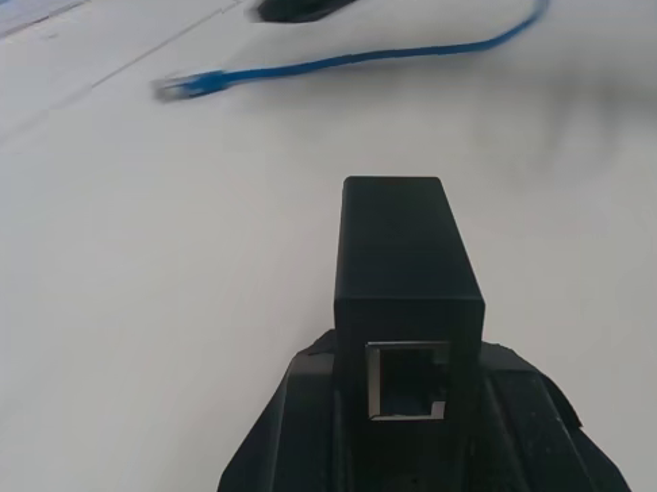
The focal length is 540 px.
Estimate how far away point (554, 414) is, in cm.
6.9
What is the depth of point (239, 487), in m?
0.063
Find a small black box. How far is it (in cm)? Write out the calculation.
Pixel: (407, 300)
Opposite edges: (335, 369), (479, 369)
Apparent size = 479 − 335 = 144 px
Real size ≈ 1.9 cm
Distance from the camera = focal length × real size / apparent size = 540 × 1.9 / 144 = 7.1 cm
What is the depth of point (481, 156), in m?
0.272
